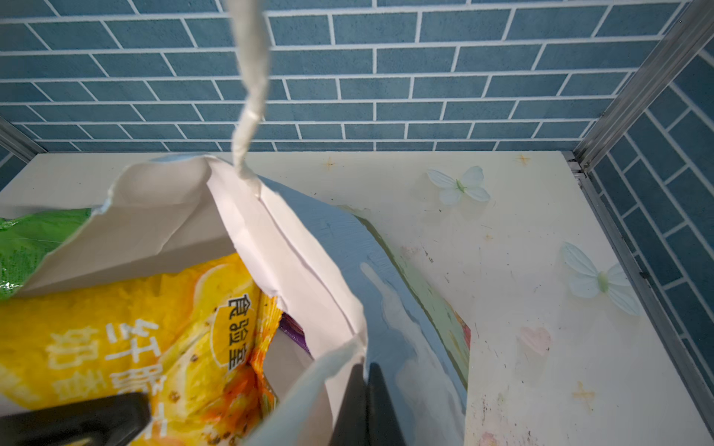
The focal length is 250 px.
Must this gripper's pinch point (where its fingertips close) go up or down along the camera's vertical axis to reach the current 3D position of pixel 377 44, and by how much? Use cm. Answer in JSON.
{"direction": "up", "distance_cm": 31.0}

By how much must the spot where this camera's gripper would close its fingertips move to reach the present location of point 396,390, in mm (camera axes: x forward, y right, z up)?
(-1, 13, -4)

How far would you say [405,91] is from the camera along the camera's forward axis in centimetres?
42.3

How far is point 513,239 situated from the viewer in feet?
1.292

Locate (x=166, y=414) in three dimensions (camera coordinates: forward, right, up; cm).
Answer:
(9.9, -7.8, -6.7)

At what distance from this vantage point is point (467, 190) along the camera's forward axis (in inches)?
17.43

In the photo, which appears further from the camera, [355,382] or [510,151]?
[510,151]

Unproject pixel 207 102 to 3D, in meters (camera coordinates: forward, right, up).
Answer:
(0.449, -0.279, 0.220)

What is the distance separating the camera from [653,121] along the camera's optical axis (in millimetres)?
396

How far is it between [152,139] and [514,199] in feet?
2.349

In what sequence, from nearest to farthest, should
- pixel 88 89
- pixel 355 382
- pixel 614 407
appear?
pixel 355 382, pixel 614 407, pixel 88 89

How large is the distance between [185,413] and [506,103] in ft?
1.771

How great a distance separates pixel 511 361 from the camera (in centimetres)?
31.1

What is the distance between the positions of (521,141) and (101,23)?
70.7cm

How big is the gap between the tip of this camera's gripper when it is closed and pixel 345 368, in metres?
0.008

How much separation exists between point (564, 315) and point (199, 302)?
41.4 cm

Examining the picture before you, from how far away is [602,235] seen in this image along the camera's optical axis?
1.288 ft

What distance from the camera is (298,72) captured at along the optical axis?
0.402 meters

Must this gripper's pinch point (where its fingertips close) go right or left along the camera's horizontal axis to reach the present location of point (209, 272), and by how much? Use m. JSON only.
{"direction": "left", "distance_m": 0.069}

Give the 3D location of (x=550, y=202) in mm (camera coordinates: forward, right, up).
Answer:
(426, 318, 51)

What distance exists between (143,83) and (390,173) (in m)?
0.448

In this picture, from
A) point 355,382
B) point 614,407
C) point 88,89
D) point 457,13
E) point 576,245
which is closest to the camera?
point 355,382

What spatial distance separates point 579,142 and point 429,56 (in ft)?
1.166

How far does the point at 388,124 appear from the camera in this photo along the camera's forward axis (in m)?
0.472

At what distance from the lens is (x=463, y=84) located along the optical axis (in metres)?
0.411

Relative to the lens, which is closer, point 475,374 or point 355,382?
point 355,382

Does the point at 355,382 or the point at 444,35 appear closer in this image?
the point at 355,382
